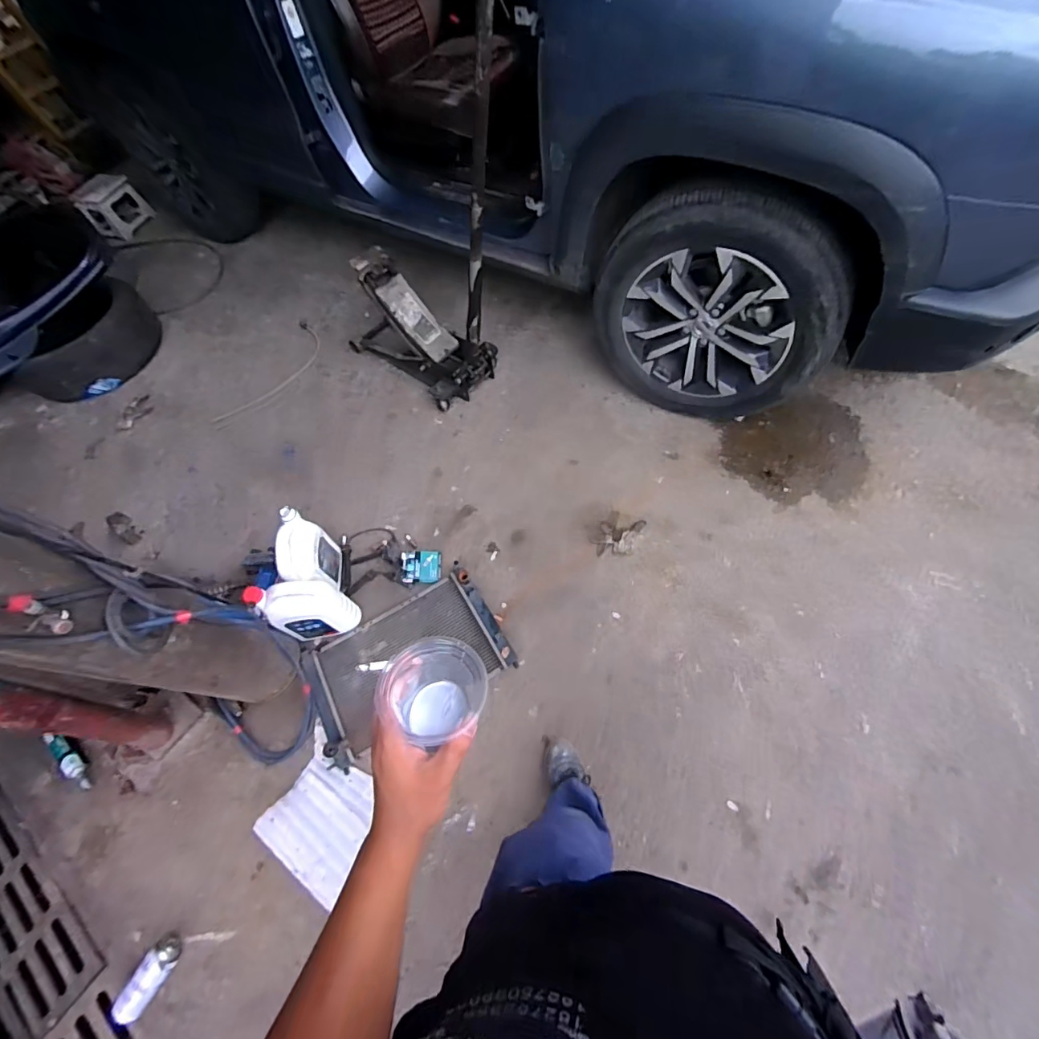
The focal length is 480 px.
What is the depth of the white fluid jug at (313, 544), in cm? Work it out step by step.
Edges: (286, 506), (286, 581)
Physical size ~ 22.7 cm
Size in pixels = 581 - 506 = 75 px
Distance from the camera = focal length * physical size / size in pixels = 480 * 22.7 / 75 = 145.3 cm
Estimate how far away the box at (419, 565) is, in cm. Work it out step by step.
Edges: (401, 567), (442, 567)
Physical size ~ 13.1 cm
Size in pixels = 442 - 401 = 41 px
Distance from the camera = focal length * physical size / size in pixels = 480 * 13.1 / 41 = 153.4 cm
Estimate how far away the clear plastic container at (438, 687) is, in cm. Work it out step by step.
Edges: (375, 692), (488, 692)
Physical size ~ 10.1 cm
Size in pixels = 488 - 375 = 113 px
Distance from the camera = focal length * physical size / size in pixels = 480 * 10.1 / 113 = 42.9 cm
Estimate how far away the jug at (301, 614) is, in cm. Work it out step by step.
Edges: (254, 613), (360, 608)
Physical size ~ 30.0 cm
Size in pixels = sqrt((360 - 254)**2 + (613 - 608)**2) = 106 px
Distance from the camera = focal length * physical size / size in pixels = 480 * 30.0 / 106 = 135.8 cm
